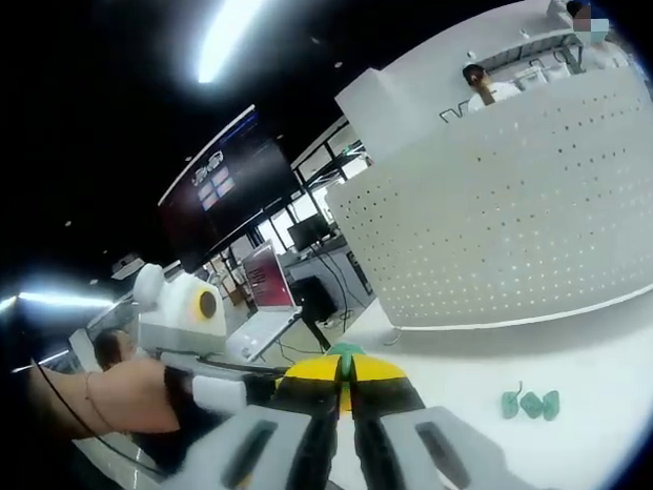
The point at 319,297 appears at a camera distance of 2689 millimeters.
From where the picture was taken, the pegboard near 508,224 is about 245 millimeters away.
From the pegboard near 508,224 to the point at 332,318 it is 2572 millimeters.
The vector from the point at 351,242 to the point at 319,297 has a length of 2303 millimeters.
Looking through the camera, the point at 413,235 is about 372 millimeters away.
Measured in 3D, the distance from the point at 413,235 to the point at 452,397 is 291 millimeters.
From the lens, the point at 411,364 is about 375 millimeters away.
